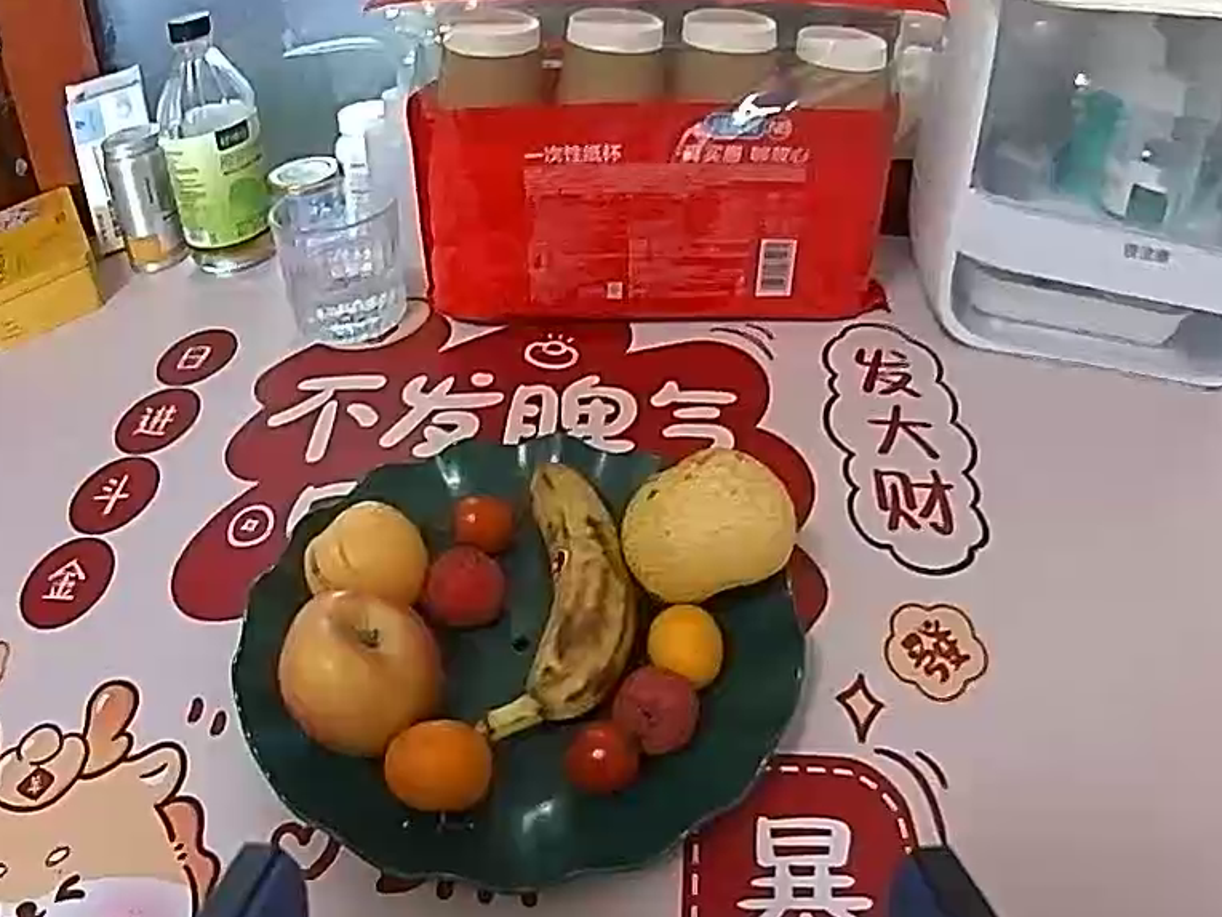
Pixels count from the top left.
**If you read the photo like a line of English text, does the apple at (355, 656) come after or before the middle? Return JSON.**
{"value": "before"}

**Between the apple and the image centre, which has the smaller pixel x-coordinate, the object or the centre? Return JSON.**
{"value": "the object"}

